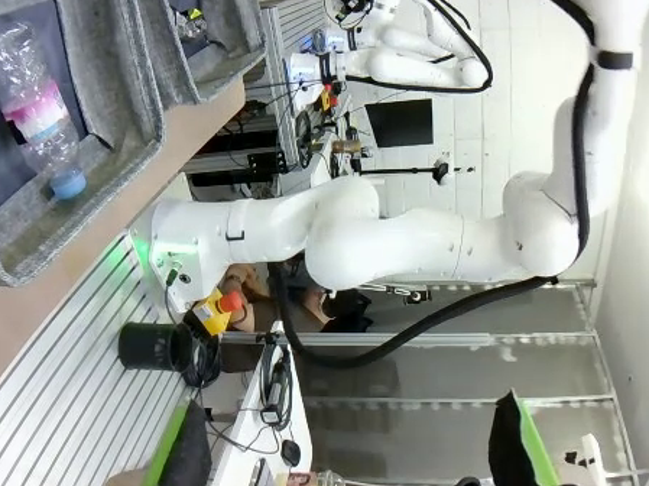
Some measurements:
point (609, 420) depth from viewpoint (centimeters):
286.3
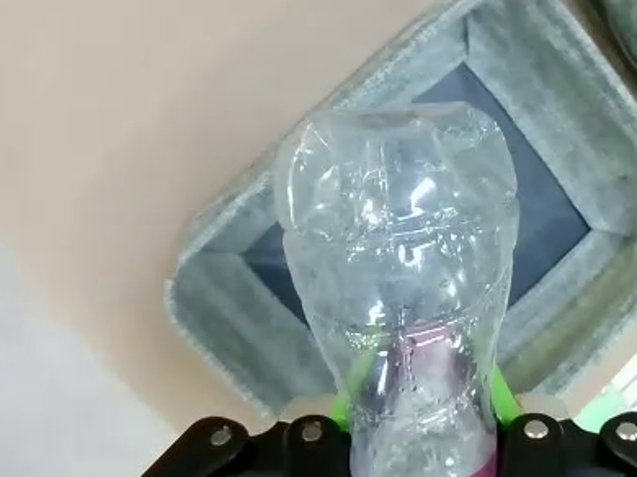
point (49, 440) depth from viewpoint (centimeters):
129.9
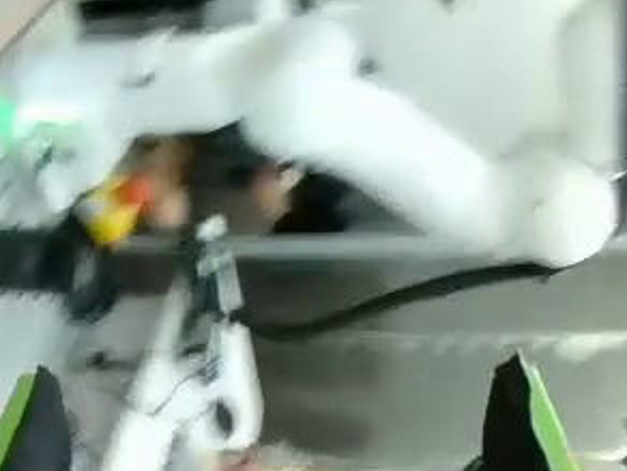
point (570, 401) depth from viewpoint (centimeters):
307.9
